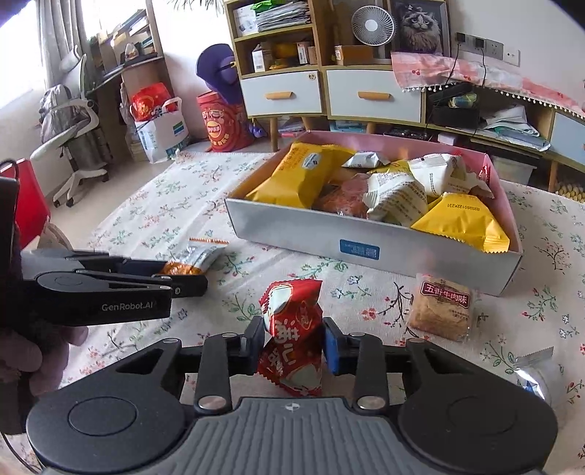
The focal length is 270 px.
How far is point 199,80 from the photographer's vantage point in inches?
52.69

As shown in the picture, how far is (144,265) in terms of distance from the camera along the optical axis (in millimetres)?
218

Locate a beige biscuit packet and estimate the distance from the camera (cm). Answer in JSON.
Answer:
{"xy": [441, 309], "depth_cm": 15.3}

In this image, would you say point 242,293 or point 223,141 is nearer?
point 242,293

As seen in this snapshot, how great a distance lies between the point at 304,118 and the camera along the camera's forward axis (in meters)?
1.058

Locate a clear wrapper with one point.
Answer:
(534, 373)

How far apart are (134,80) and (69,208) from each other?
96.6cm

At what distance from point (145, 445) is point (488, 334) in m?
0.202

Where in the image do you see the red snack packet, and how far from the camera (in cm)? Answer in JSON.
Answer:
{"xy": [293, 329], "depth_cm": 11.9}

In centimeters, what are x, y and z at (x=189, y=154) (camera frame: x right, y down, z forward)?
(-20.6, -20.7, 48.4)

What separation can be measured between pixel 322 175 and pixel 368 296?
0.118m

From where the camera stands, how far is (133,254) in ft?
0.943

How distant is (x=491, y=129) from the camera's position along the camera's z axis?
2.352 feet

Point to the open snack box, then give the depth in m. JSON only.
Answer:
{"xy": [366, 245], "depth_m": 0.198}

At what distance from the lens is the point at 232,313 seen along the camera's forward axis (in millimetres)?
205

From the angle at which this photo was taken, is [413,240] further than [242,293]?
No

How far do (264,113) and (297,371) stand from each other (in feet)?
3.914

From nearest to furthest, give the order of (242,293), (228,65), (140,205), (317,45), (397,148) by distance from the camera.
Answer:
(242,293) → (397,148) → (140,205) → (317,45) → (228,65)

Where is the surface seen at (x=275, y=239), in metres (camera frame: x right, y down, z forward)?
(-0.017, -0.017, 0.242)

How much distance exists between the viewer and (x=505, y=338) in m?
0.144

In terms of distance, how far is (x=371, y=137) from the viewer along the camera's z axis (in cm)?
32.0
